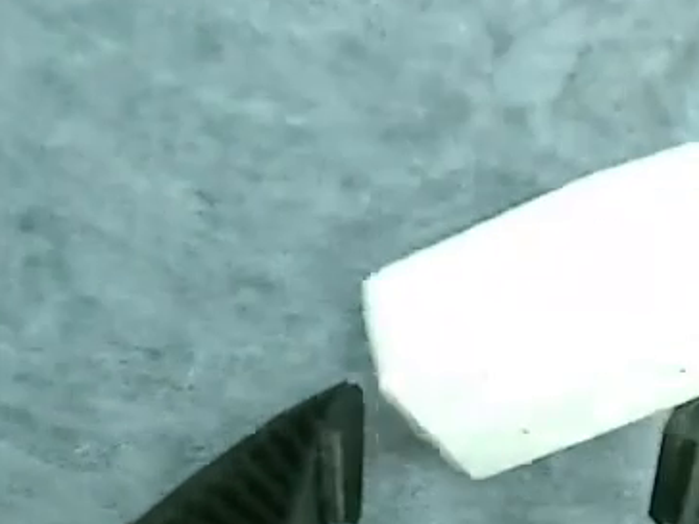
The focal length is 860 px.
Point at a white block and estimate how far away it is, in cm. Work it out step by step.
Position in the image: (582, 309)
Endpoints: (557, 192), (646, 415)
Apparent size = √((646 - 557)² + (415 - 192)²) = 240 px
Physical size ≈ 3.2 cm
Depth = focal length · physical size / apparent size = 860 · 3.2 / 240 = 11.5 cm
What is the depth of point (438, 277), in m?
0.108
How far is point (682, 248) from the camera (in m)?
0.105
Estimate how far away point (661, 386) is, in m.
0.111
